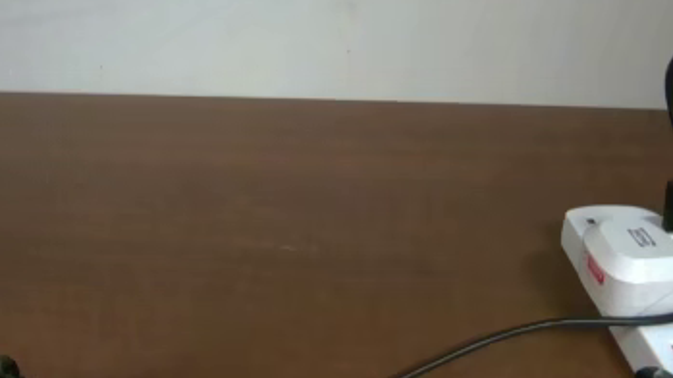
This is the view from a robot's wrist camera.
Question: For this image, determine the depth of pixel [253, 107]. (Unit: inches)
Answer: roughly 24.6 in

Question: Is pixel [562, 195] nearer than 40 in to the camera or not?
Answer: yep

Question: what is distance of pixel [226, 272] to the camera
(Unit: inches)
Answer: roughly 15.9 in

Question: How distant is pixel [56, 265] from pixel [120, 255], in inches?
Answer: roughly 1.6 in

Question: what depth is pixel [120, 255] at
(Unit: inches)
Answer: roughly 16.7 in

Question: Give me the range from the camera to pixel [141, 87]. (Unit: inches)
Answer: roughly 25.8 in

Question: In three-dimensional space, how far apart are pixel [18, 334] and pixel [562, 195], in inches?
Answer: roughly 14.8 in

